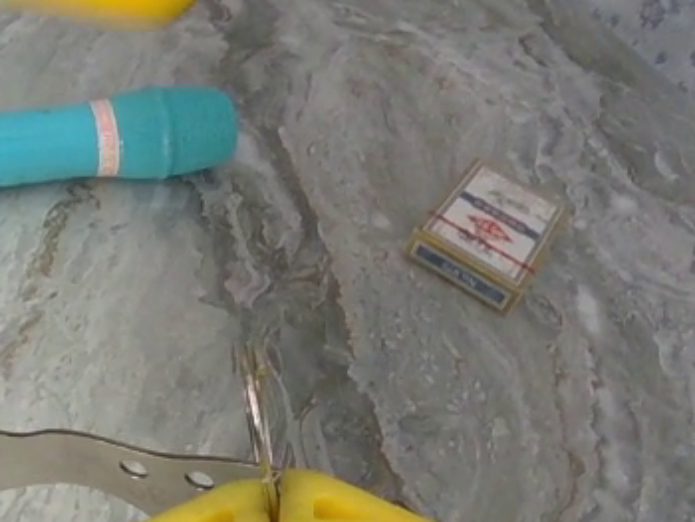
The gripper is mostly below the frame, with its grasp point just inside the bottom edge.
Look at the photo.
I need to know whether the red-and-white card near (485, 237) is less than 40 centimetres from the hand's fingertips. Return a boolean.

true

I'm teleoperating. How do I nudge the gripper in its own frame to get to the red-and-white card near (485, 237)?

right 11.0 centimetres, then down 10.0 centimetres, then forward 27.8 centimetres

